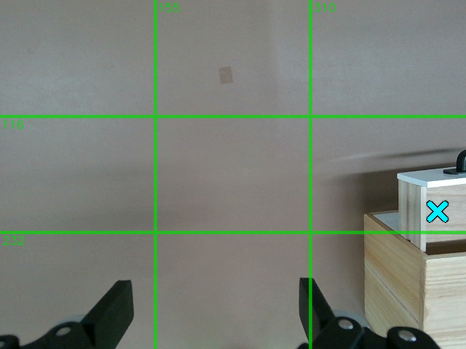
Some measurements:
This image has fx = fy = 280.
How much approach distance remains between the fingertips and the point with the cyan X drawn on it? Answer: Around 288 mm.
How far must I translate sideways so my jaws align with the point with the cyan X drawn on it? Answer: Right by 337 mm.
